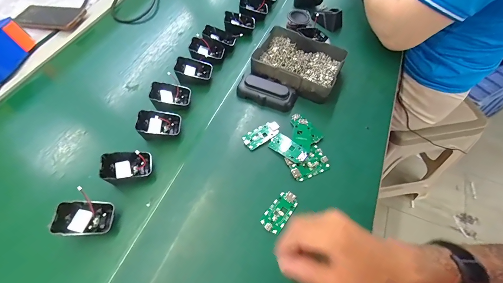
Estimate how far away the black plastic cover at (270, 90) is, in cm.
46.8
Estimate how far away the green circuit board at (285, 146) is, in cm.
41.5
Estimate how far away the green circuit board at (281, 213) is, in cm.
36.9
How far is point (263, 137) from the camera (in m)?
0.424
